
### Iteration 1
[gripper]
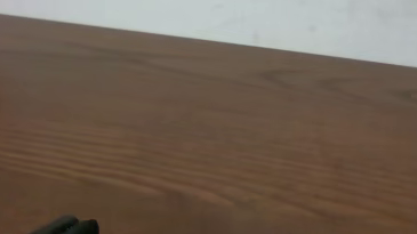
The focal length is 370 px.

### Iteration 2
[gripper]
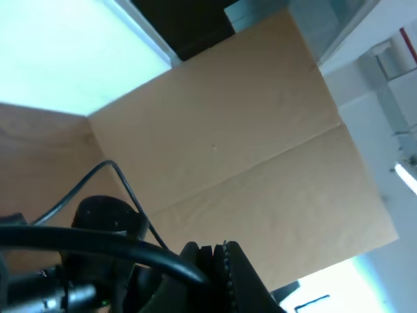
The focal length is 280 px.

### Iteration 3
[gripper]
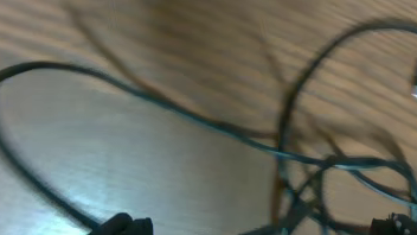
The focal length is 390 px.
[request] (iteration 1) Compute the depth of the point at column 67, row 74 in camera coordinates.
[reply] I'd say 20.1 inches.
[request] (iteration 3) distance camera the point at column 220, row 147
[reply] It's 10.5 inches away.
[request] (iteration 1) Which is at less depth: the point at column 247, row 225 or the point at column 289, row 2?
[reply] The point at column 247, row 225, it seems.
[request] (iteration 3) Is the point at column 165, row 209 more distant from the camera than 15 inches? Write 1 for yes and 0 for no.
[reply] 0
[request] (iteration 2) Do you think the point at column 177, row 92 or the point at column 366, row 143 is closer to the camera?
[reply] It's the point at column 177, row 92.
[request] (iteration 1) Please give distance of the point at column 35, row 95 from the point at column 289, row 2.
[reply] My estimate is 14.5 inches.
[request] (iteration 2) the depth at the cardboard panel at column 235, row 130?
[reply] Roughly 36.7 inches.
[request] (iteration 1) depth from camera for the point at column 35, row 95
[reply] About 18.3 inches from the camera.
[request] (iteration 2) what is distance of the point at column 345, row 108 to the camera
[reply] Somewhere near 116.5 inches.
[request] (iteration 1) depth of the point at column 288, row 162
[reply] Roughly 14.4 inches.
